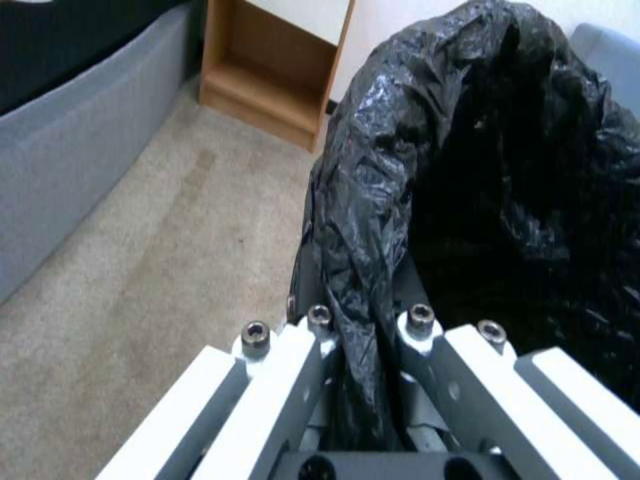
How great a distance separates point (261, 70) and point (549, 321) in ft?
3.888

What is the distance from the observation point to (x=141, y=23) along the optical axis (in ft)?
2.375

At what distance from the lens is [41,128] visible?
47.0 cm

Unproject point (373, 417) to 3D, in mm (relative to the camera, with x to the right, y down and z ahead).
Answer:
(15, 36, 89)

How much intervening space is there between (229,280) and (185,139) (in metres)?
0.405

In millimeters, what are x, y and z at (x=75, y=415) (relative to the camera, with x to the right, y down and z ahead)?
(-328, 176, 431)

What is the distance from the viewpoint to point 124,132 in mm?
690

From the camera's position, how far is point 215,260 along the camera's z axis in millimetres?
675

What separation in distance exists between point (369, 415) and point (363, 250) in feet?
0.118

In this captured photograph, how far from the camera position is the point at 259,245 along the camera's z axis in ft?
2.462

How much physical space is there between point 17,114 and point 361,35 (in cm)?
108.8

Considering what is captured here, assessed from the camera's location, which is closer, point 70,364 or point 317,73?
point 70,364

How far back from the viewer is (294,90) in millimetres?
1201

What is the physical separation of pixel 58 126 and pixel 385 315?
1.971 ft

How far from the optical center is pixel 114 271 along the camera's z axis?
22.78 inches

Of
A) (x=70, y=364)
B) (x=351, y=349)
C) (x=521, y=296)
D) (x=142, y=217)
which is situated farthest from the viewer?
(x=142, y=217)

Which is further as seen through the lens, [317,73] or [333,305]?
[317,73]

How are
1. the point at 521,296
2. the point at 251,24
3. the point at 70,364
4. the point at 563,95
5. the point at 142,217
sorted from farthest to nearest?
the point at 251,24 → the point at 142,217 → the point at 70,364 → the point at 521,296 → the point at 563,95

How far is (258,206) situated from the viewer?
833mm

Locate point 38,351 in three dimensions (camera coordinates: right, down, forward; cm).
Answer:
(-40.2, 12.0, 46.0)

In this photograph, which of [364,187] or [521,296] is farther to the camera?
[521,296]

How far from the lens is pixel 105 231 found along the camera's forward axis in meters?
0.622

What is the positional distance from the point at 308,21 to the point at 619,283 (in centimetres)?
91.0
